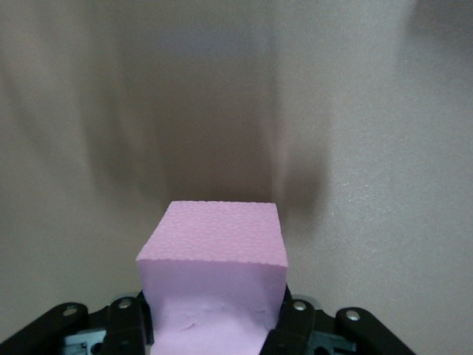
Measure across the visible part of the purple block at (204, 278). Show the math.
Real span ≈ 5.8 cm
Edge pixels: (140, 278), (285, 278)
Span in the image = 285 - 140 = 145 px
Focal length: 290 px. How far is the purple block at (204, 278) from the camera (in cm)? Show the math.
Depth = focal length · real span / span in the image = 290 · 5.8 / 145 = 11.6 cm
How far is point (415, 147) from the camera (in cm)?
14.8
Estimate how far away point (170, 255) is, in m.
0.12
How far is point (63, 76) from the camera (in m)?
0.17
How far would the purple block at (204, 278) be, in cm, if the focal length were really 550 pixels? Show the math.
Depth = focal length · real span / span in the image = 550 · 5.8 / 145 = 22.0 cm
